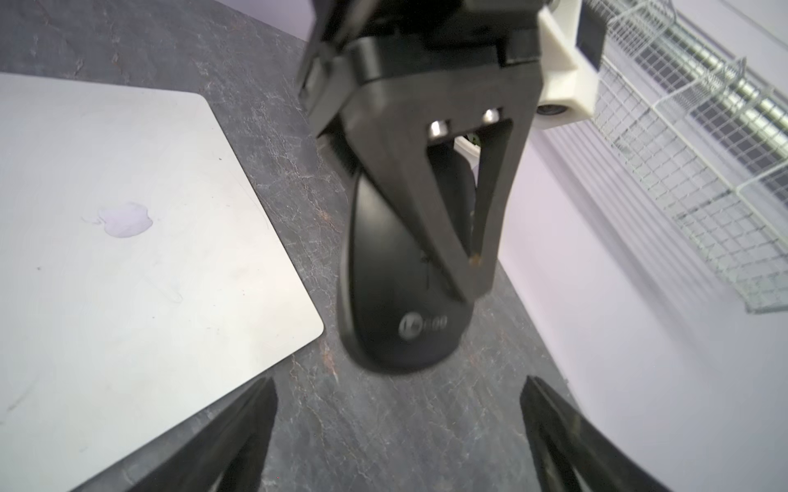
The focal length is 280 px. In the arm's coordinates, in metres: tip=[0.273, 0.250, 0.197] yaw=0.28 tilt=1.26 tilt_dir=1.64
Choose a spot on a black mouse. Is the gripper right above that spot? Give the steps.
Black mouse: at (403, 315)
Going straight down, the gripper lands at: (262, 454)
Error right in the picture ≈ -0.013 m (measured parallel to the ground, though from here the point appears right of the landing spot)
Error up in the picture ≈ 0.015 m
Picture right, in the arm's axes = (cos(yaw), sin(yaw)) = (cos(0.28), sin(0.28)) = (0.961, 0.276)
Picture up, in the arm's axes = (-sin(yaw), cos(yaw)) = (-0.276, 0.961)
Move = error right * picture right + error up * picture up = -0.013 * (0.961, 0.276) + 0.015 * (-0.276, 0.961) = (-0.017, 0.011) m
Goal = tip + move = (0.273, 0.250) + (-0.017, 0.011) = (0.256, 0.261) m
Length of the move = sqrt((-0.017)^2 + 0.011^2) = 0.02025 m
Lined up (within 0.02 m)? 0.02025 >= 0.02, so no
